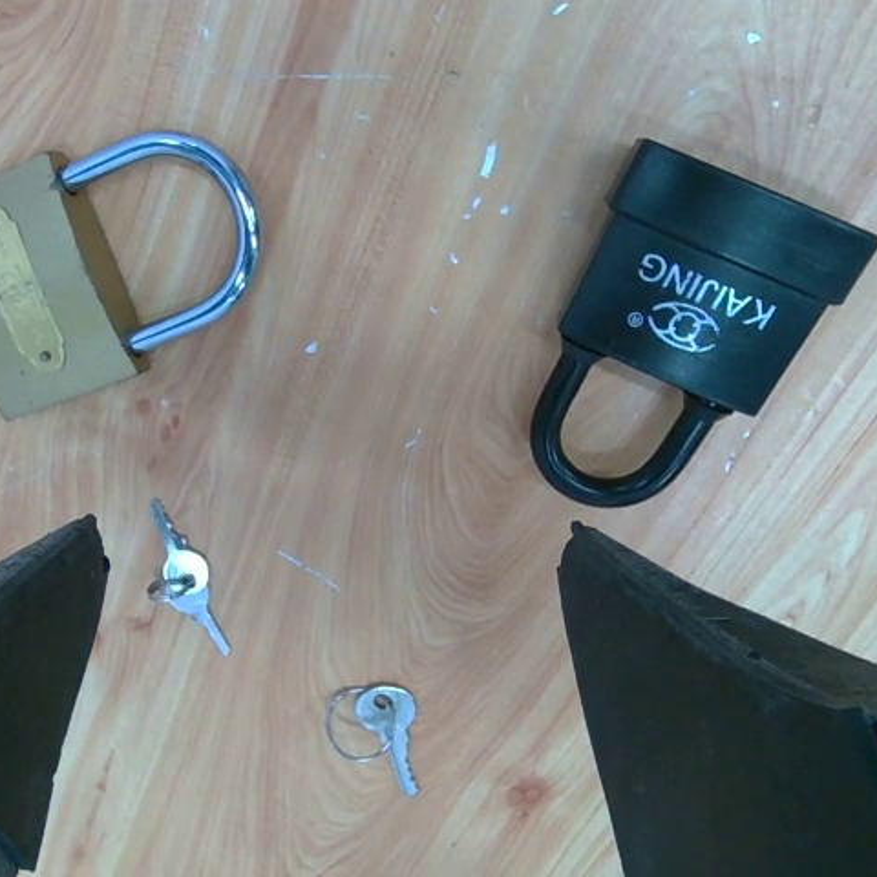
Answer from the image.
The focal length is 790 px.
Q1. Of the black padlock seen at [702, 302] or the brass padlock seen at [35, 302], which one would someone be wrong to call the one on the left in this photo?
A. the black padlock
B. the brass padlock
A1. A. the black padlock

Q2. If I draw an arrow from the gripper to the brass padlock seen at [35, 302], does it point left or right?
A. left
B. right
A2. A. left

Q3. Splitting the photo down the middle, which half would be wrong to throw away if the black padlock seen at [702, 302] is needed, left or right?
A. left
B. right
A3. B. right

